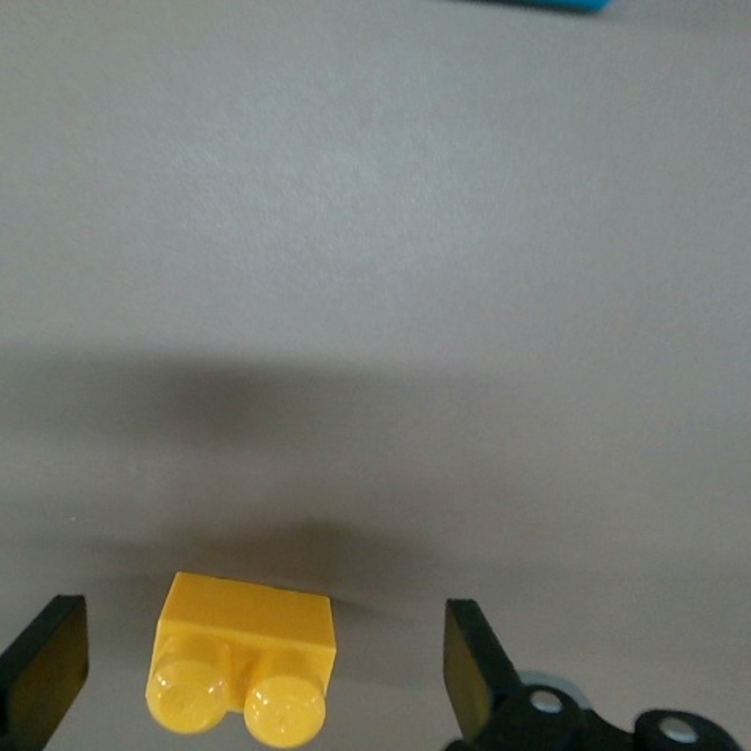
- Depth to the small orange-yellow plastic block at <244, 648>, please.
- 8.1 inches
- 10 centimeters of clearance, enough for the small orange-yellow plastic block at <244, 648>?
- yes
